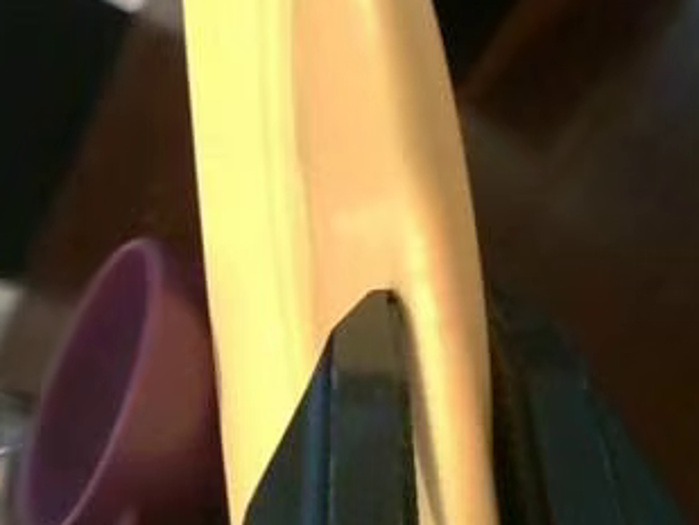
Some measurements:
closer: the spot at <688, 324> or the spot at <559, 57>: The spot at <688, 324>.
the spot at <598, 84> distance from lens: 268 millimeters.
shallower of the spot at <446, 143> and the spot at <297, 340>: The spot at <446, 143>.
